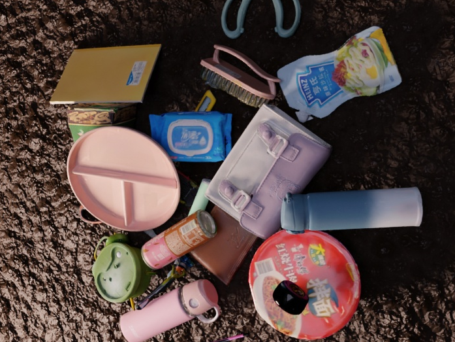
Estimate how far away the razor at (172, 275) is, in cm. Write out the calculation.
Edges: (187, 255), (136, 309)
True size parallel to the image plane: about 14.4 cm
Size in pixels = sqrt((187 - 136)^2 + (309 - 255)^2) = 74 px
Focal length: about 600 px
Distance from the camera = focal length * true size / size in pixels = 600 * 14.4 / 74 = 116.8 cm
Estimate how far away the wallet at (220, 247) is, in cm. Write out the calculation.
Edges: (237, 220), (206, 268)
True size parallel to the image plane: about 10.8 cm
Size in pixels = sqrt((237 - 206)^2 + (268 - 220)^2) = 57 px
Distance from the camera = focal length * true size / size in pixels = 600 * 10.8 / 57 = 113.7 cm
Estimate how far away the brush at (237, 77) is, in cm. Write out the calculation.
Edges: (201, 60), (275, 97)
True size parallel to the image plane: about 14.8 cm
Size in pixels = sqrt((275 - 201)^2 + (97 - 60)^2) = 83 px
Distance from the camera = focal length * true size / size in pixels = 600 * 14.8 / 83 = 107.0 cm
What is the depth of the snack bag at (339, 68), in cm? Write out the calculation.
Edges: (285, 99), (391, 53)
True size parallel to the image plane: about 19.8 cm
Size in pixels = sqrt((391 - 285)^2 + (99 - 53)^2) = 116 px
Distance from the camera = focal length * true size / size in pixels = 600 * 19.8 / 116 = 102.4 cm
